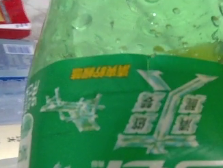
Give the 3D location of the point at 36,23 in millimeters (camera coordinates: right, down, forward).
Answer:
(-123, -100, 465)

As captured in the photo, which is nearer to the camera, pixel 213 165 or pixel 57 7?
pixel 213 165

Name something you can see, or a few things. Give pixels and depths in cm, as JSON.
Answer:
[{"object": "green bottle", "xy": [147, 105], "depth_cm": 5.3}]

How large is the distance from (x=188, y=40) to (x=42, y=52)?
35mm

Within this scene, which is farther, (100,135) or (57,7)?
(57,7)

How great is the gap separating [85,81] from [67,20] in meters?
0.019

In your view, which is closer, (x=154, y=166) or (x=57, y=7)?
(x=154, y=166)

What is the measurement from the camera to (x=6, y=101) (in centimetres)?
28.2

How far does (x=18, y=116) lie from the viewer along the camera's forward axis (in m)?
0.280

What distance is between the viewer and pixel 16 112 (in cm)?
28.1

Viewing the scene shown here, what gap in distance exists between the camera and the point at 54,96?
5.8 centimetres

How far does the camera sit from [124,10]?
6.4 centimetres

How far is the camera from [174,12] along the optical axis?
63 millimetres

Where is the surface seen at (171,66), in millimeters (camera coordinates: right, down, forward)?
(13, -4, 55)

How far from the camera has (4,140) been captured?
24.3 centimetres

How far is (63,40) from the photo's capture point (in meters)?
0.066

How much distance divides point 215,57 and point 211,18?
0.036ft
